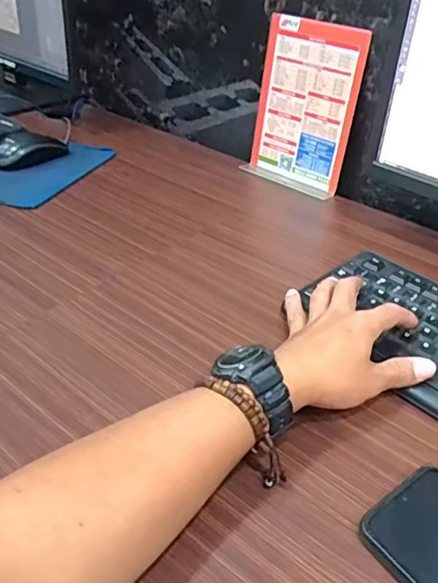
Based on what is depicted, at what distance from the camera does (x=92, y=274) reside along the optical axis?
1.843 feet

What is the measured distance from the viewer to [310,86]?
2.381 feet

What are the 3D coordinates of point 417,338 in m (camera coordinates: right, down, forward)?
(0.176, 0.041, 0.469)

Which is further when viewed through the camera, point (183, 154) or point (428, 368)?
point (183, 154)

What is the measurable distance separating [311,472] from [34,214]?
47.3 centimetres

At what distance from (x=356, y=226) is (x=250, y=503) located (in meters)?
0.454

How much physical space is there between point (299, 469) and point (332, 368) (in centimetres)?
7.4

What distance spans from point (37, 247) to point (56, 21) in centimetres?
42.4

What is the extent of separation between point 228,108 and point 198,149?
0.085 m

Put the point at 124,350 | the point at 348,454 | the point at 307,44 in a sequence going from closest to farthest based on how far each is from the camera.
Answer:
the point at 348,454
the point at 124,350
the point at 307,44

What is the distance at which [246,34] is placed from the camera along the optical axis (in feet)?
2.531

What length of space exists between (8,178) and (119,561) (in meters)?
0.594

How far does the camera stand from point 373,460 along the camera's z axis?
1.269 ft

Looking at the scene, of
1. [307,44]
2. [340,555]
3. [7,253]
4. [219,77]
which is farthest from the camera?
[219,77]

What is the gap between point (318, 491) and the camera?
14.36 inches

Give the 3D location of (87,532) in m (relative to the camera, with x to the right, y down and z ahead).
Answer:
(-0.065, 0.120, 0.273)

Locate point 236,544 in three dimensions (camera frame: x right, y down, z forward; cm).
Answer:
(1.1, 15.7, 33.4)

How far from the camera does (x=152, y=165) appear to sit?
2.704 feet

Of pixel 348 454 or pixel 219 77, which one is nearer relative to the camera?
pixel 348 454

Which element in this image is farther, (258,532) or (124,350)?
(124,350)

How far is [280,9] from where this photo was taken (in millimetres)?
721

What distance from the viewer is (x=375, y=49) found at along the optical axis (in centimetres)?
66.1

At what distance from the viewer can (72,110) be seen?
993 millimetres
